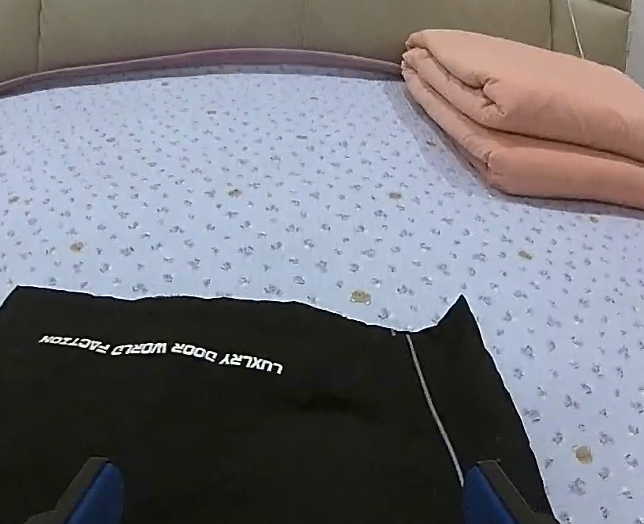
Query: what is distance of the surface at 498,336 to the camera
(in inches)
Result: 20.4 in
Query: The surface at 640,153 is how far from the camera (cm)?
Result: 78.4 cm
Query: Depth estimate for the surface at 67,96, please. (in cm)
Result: 105.8 cm
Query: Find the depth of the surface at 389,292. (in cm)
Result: 55.6 cm
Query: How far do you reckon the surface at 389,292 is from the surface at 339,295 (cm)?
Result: 5.9 cm
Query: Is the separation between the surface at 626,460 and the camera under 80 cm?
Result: yes
